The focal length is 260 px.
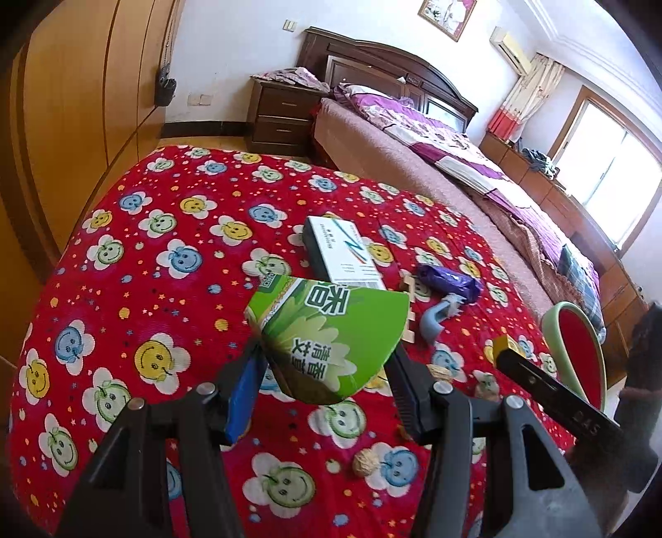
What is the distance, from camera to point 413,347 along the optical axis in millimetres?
192

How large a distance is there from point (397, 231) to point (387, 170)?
808 millimetres

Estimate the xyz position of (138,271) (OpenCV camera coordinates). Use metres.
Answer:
(-0.147, -0.002, 0.157)

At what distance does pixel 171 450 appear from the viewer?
9.0cm

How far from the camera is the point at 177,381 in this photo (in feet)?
0.401

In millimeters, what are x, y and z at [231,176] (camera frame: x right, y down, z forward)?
(-117, -117, 277)

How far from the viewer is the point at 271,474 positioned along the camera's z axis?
0.343ft

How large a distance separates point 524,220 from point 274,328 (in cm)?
97.2

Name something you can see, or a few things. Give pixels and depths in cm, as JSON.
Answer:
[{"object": "green printed carton", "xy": [331, 331], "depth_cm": 8.7}, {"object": "red smiley tablecloth", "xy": [173, 231], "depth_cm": 19.5}, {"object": "walnut", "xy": [366, 459], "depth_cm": 11.5}]

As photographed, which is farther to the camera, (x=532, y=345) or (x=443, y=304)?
(x=532, y=345)

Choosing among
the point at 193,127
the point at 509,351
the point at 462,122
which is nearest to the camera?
the point at 509,351

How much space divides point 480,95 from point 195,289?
335.9 cm

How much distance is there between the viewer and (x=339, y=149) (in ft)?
4.256

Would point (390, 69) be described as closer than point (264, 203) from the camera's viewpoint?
No

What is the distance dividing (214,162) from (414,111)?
191.4cm

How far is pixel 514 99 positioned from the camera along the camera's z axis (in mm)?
2003

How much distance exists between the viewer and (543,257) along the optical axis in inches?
24.45

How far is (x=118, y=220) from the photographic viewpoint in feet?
0.590
